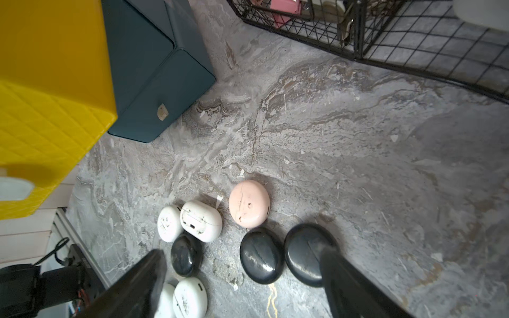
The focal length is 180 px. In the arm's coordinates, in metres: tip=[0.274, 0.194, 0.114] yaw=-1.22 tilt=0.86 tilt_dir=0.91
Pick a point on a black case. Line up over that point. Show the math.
Black case: at (305, 253)
Going straight down, the gripper lands at: (293, 235)
Error right in the image ≈ 0.011 m
Error up in the image ≈ -0.014 m
Image right, in the arm's axes = (cos(yaw), sin(yaw)) = (cos(-1.22), sin(-1.22)) = (0.344, -0.939)
Image up, in the arm's axes = (-sin(yaw), cos(yaw)) = (0.939, 0.344)
Move = error right * image right + error up * image up = 0.011 * (0.344, -0.939) + (-0.014) * (0.939, 0.344) = (-0.009, -0.015) m
Goal = tip + move = (0.274, 0.194) + (-0.009, -0.015) = (0.265, 0.179) m
Distance to move = sqrt((-0.009)^2 + (-0.015)^2) = 0.017 m
Lined up to begin with (within 0.02 m)? 0.017 < 0.02, so yes
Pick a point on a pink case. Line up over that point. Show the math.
Pink case: at (249, 203)
Going straight down, the gripper lands at: (293, 235)
Error right in the image ≈ -0.047 m
Error up in the image ≈ 0.027 m
Image right, in the arm's axes = (cos(yaw), sin(yaw)) = (cos(-1.22), sin(-1.22)) = (0.344, -0.939)
Image up, in the arm's axes = (-sin(yaw), cos(yaw)) = (0.939, 0.344)
Move = error right * image right + error up * image up = -0.047 * (0.344, -0.939) + 0.027 * (0.939, 0.344) = (0.009, 0.053) m
Goal = tip + move = (0.274, 0.194) + (0.009, 0.053) = (0.283, 0.247) m
Distance to move = sqrt(0.009^2 + 0.053^2) = 0.054 m
Lined up to begin with (within 0.02 m)? 0.054 >= 0.02, so no
